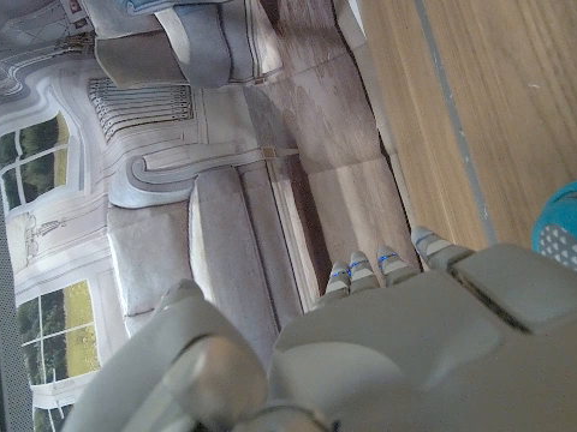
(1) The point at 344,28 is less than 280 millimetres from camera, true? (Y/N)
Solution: N
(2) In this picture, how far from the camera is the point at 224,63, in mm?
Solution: 619 millimetres
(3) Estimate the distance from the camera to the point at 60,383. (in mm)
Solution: 515 millimetres
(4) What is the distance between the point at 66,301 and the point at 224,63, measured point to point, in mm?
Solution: 541 millimetres
